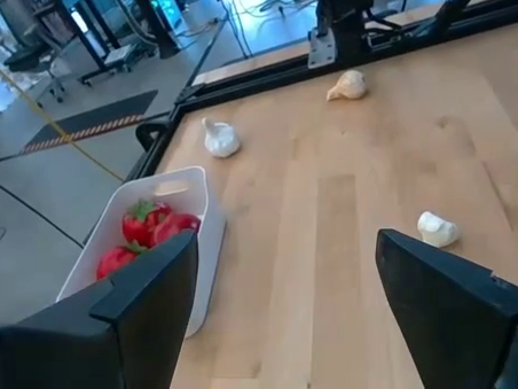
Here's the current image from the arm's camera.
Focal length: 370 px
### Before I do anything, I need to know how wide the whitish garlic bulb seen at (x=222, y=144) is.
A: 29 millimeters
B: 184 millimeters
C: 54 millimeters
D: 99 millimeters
C: 54 millimeters

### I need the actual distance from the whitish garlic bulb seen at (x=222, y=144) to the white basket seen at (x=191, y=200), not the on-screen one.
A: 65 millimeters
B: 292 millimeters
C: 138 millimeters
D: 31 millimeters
C: 138 millimeters

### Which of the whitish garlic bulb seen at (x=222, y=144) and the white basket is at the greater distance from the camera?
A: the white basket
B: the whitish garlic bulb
B: the whitish garlic bulb

